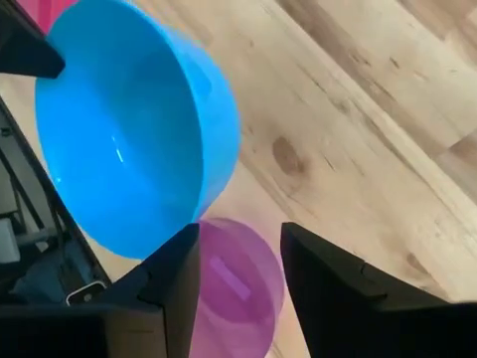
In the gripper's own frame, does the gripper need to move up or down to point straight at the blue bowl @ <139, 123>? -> up
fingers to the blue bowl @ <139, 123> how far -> roughly 10.8 centimetres
